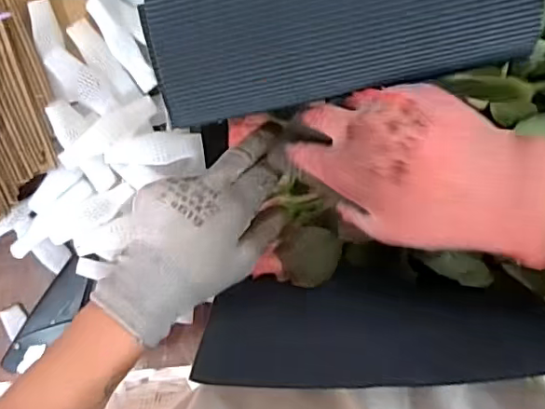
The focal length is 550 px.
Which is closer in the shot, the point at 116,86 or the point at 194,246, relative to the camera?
the point at 194,246

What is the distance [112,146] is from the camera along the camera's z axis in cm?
45.0

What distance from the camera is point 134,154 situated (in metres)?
0.462

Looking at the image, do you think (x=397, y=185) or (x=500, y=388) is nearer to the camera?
(x=397, y=185)

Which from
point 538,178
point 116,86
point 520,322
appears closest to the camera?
point 538,178

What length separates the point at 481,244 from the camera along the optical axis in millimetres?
289

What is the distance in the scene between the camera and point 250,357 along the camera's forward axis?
1.126 feet

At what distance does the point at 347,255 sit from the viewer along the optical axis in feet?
1.526

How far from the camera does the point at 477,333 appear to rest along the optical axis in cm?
34.6

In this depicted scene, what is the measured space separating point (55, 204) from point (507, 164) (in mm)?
369

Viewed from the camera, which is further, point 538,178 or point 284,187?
point 284,187

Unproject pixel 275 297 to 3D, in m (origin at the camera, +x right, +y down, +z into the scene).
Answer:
(0.000, 0.068, 0.413)

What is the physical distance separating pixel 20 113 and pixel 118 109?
0.091 meters

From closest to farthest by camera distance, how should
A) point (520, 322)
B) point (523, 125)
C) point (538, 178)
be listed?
1. point (538, 178)
2. point (520, 322)
3. point (523, 125)

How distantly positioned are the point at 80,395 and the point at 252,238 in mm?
152

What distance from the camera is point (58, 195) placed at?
0.478m

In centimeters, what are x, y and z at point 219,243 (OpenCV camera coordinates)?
(-3.6, 2.5, 36.0)

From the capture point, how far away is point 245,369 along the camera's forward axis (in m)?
0.331

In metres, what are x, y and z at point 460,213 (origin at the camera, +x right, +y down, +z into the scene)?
(0.090, 0.004, 0.281)

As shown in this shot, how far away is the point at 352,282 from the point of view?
0.429m

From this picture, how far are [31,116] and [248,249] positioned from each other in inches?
9.33

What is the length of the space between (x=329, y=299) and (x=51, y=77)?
29.6cm

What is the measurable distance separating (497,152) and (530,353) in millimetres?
110
